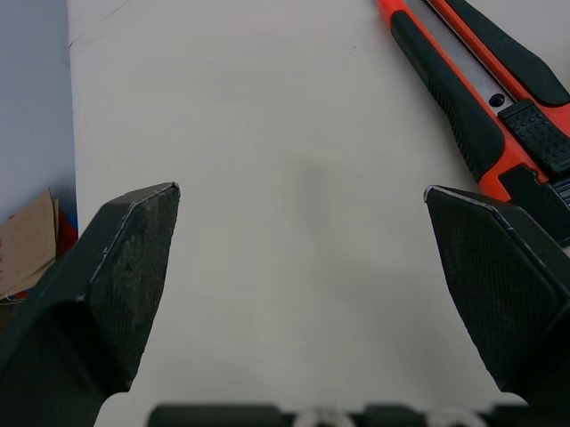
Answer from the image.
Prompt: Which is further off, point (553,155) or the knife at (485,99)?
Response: The knife at (485,99).

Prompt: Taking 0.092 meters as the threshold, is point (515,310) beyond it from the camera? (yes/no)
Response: No.

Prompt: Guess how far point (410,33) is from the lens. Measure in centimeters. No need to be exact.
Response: 16 centimeters.

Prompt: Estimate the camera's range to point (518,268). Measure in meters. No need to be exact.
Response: 0.06 meters.

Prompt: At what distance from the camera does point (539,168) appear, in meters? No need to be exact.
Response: 0.12 meters.

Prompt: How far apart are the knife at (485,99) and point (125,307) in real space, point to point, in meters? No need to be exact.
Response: 0.15 meters.

